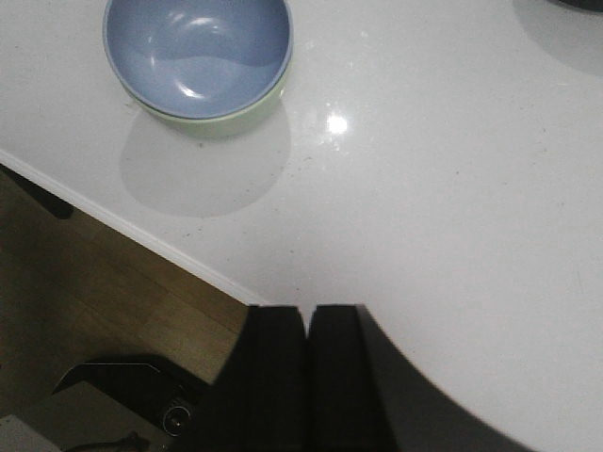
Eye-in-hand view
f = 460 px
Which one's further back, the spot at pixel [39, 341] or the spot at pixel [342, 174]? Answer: The spot at pixel [39, 341]
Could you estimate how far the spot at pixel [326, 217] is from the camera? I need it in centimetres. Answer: Roughly 35.7 cm
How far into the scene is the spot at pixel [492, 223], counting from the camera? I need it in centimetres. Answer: Roughly 35.3 cm
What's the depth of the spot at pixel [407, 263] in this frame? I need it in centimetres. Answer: Roughly 34.2 cm
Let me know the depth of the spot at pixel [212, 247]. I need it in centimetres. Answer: Roughly 35.0 cm
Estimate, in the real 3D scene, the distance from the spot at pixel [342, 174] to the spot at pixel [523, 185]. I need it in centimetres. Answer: Roughly 14.0 cm
